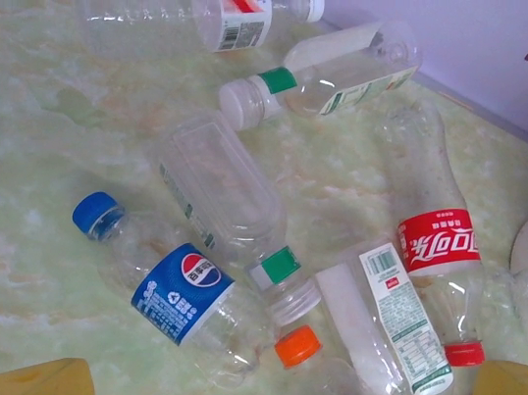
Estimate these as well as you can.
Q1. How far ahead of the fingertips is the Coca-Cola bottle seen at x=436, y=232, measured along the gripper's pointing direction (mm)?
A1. approximately 216 mm

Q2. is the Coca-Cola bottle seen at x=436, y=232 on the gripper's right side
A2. yes

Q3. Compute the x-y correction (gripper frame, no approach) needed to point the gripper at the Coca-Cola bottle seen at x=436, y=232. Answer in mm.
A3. right: 127 mm; down: 83 mm

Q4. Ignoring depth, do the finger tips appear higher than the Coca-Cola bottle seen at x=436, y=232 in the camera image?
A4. no

